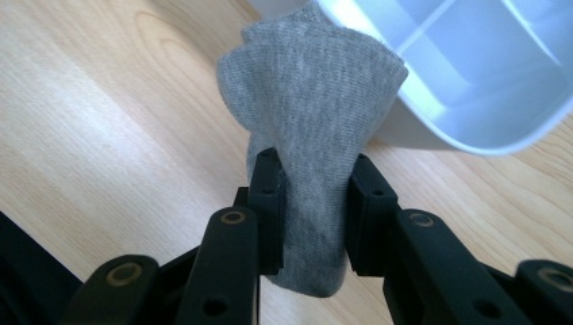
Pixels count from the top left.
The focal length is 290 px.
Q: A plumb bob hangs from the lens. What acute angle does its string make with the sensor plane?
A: 84 deg
